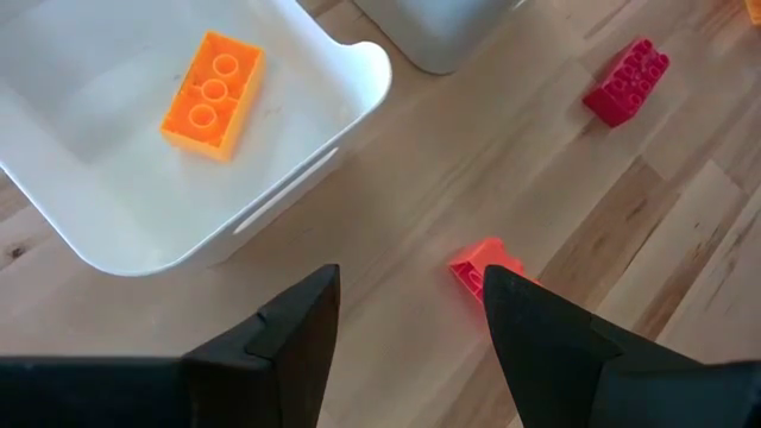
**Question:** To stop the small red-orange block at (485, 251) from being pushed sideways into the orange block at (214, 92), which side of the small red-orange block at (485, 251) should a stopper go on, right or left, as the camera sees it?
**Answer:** left

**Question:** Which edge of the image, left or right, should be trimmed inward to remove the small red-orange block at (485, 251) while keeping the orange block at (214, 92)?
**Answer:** right

